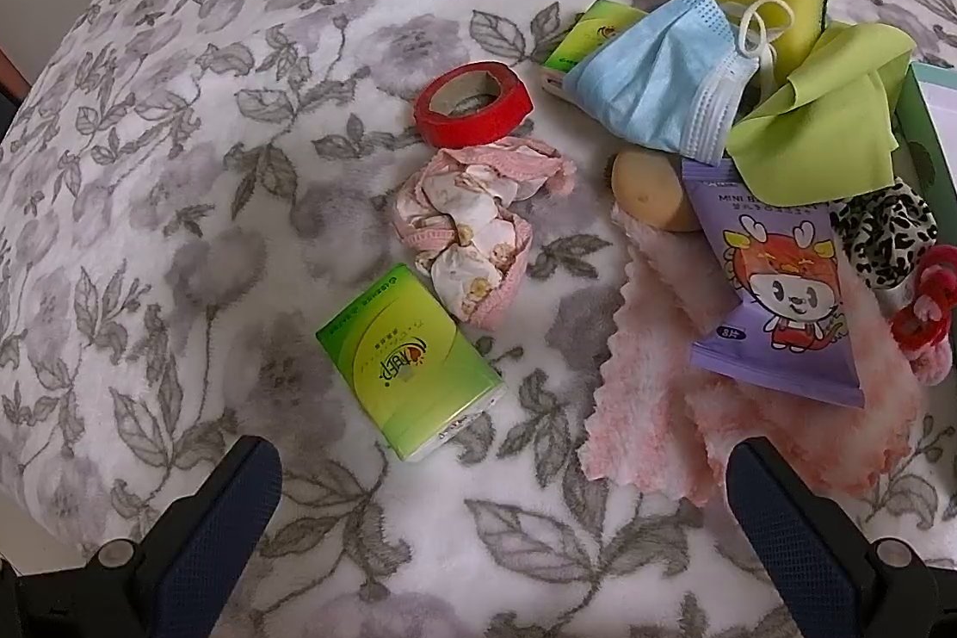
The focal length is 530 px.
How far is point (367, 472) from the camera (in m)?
0.201
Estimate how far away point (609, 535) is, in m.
0.179
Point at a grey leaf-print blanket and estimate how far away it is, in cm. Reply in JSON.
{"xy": [189, 185], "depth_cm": 27.0}
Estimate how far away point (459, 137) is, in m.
0.226
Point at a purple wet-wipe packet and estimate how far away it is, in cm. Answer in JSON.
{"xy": [787, 337], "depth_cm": 14.6}
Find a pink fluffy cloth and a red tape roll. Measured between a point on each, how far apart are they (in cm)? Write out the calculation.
Pink fluffy cloth: pixel (667, 422), depth ≈ 18.6 cm
Red tape roll: pixel (447, 131), depth ≈ 22.6 cm
Gap in the image plane ≈ 14.6 cm
Depth gap = 22.6 - 18.6 = 4.0 cm
Distance = sqrt(gap in the image plane^2 + depth gap^2) = sqrt(14.6^2 + 4.0^2) = 15.1 cm
